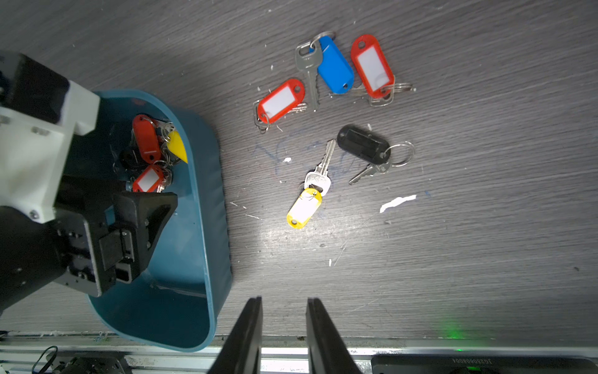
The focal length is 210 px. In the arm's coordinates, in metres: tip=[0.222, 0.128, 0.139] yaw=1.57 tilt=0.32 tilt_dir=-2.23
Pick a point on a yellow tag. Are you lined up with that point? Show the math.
Yellow tag: at (306, 205)
Spot straight below the gripper: (324, 205)
Offset right in the picture ~ -0.018 m
Offset up in the picture ~ 0.001 m
Picture right, in the arm's axes = (cos(yaw), sin(yaw)) = (cos(1.57), sin(1.57)) = (0.001, 1.000)
Picture up, in the arm's axes = (-sin(yaw), cos(yaw)) = (-1.000, 0.001)
Move = offset right * picture right + offset up * picture up = -0.018 * (0.001, 1.000) + 0.001 * (-1.000, 0.001) = (-0.001, -0.018) m
Goal = tip + move = (0.222, 0.128) + (-0.001, -0.018) = (0.221, 0.110) m
Distance to move = sqrt((-0.001)**2 + (-0.018)**2) = 0.018 m
Lined up (within 0.02 m)? 0.018 < 0.02, so yes
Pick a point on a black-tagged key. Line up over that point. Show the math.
Black-tagged key: at (356, 141)
Spot straight below the gripper: (324, 205)
Offset right in the picture ~ 0.026 m
Offset up in the picture ~ 0.063 m
Picture right, in the arm's axes = (cos(yaw), sin(yaw)) = (cos(1.57), sin(1.57)) = (0.001, 1.000)
Picture up, in the arm's axes = (-sin(yaw), cos(yaw)) = (-1.000, 0.001)
Move = offset right * picture right + offset up * picture up = 0.026 * (0.001, 1.000) + 0.063 * (-1.000, 0.001) = (-0.063, 0.026) m
Goal = tip + move = (0.222, 0.128) + (-0.063, 0.026) = (0.159, 0.154) m
Distance to move = sqrt((-0.063)**2 + 0.026**2) = 0.068 m
Already lined up (within 0.02 m)? 0.068 >= 0.02, so no
